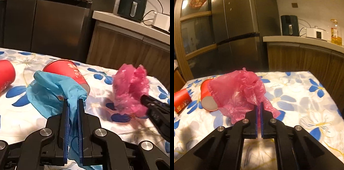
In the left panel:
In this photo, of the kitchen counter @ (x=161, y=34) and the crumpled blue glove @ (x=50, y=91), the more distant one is the kitchen counter.
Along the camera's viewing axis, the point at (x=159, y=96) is 42.9 centimeters out.
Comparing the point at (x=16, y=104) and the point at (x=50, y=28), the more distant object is the point at (x=50, y=28).
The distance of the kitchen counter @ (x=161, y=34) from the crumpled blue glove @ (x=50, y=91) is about 82.1 centimeters.
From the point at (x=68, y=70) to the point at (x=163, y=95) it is 34.0 centimeters.
